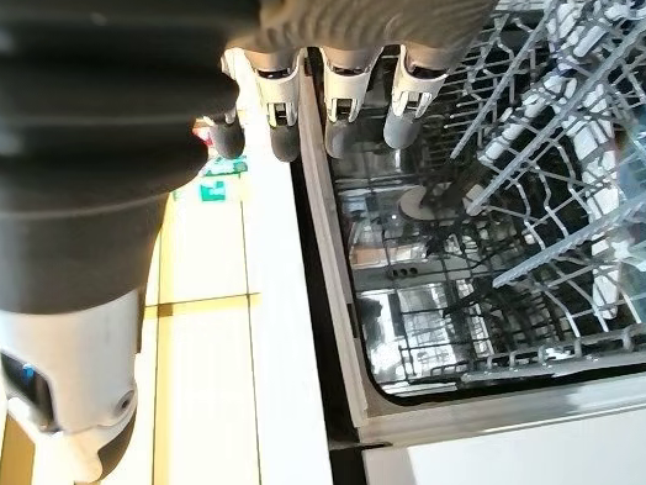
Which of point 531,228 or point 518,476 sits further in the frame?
point 531,228

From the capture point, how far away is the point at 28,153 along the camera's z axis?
45 mm

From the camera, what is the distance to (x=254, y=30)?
62 mm

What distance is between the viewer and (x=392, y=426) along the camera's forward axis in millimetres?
312

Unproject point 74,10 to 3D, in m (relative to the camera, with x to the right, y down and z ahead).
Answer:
(-0.027, -0.025, 0.042)

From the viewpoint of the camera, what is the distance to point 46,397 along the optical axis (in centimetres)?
6.4

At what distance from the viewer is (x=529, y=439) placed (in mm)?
294

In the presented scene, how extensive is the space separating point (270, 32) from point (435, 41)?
3.7 centimetres

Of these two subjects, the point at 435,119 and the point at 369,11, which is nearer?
the point at 369,11

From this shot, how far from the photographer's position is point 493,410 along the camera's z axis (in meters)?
0.333

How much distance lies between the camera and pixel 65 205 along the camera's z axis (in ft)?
0.158

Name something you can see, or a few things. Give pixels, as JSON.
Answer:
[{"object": "wire grid", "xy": [525, 193]}]

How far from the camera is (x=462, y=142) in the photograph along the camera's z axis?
436 mm

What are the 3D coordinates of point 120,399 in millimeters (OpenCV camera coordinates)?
(-41, 31, 73)

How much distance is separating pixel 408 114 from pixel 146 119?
0.124 meters

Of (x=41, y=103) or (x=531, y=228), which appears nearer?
(x=41, y=103)

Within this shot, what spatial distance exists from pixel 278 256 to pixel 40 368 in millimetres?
269

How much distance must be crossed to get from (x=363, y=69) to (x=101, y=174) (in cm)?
11.7
